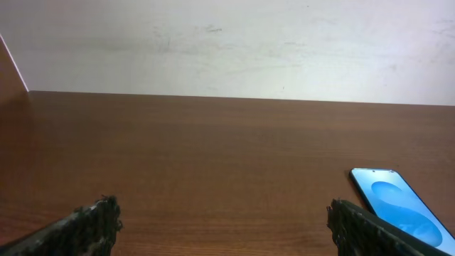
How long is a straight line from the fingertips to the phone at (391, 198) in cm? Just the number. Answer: 32.3
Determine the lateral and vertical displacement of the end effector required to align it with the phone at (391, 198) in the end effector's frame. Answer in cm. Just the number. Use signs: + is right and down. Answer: (22.6, 15.4)
